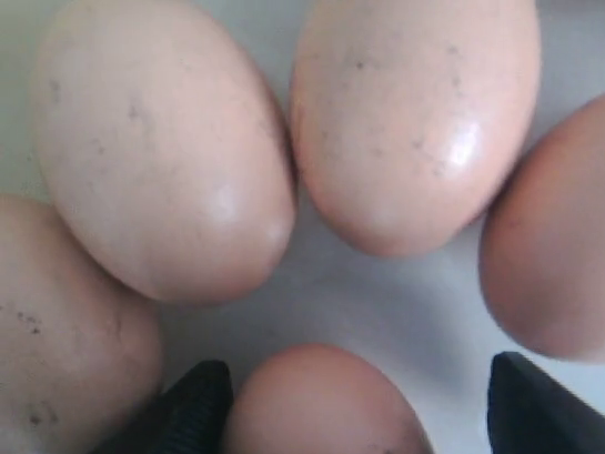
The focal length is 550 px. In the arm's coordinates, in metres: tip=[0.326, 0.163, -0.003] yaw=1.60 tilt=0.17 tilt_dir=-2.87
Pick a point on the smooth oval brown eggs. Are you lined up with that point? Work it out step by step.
Smooth oval brown eggs: at (328, 445)
Going straight down, the gripper lands at: (360, 398)
Gap right in the image ≈ -0.005 m
Gap up in the image ≈ 0.009 m (measured parallel to the ground, though from here the point appears below the landing spot)
Image right, in the arm's axes = (cos(yaw), sin(yaw)) = (cos(1.60), sin(1.60)) = (-0.029, 1.000)
Image up, in the arm's axes = (-sin(yaw), cos(yaw)) = (-1.000, -0.029)
Move = gap right · image right + gap up · image up = -0.005 · (-0.029, 1.000) + 0.009 · (-1.000, -0.029) = (-0.009, -0.005) m
New position = tip + move = (0.326, 0.163) + (-0.009, -0.005) = (0.317, 0.158) m
Length of the move = √((-0.009)² + (-0.005)²) = 0.010 m
Lined up (within 0.02 m)? 0.010 < 0.02, so yes
